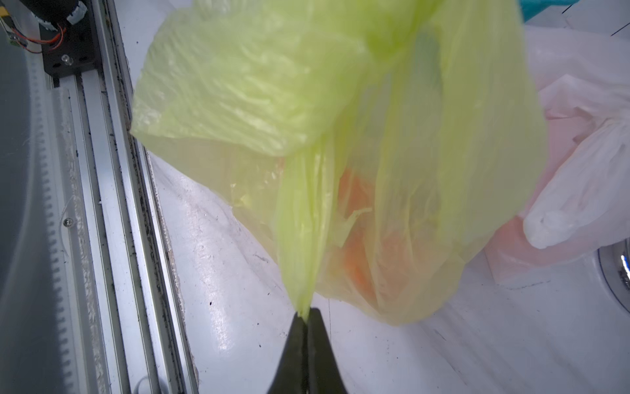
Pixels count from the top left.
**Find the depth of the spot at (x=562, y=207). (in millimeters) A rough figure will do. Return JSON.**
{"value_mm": 198}

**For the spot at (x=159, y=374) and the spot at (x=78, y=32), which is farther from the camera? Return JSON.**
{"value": "spot at (x=78, y=32)"}

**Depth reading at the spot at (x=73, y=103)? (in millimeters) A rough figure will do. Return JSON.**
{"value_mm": 308}

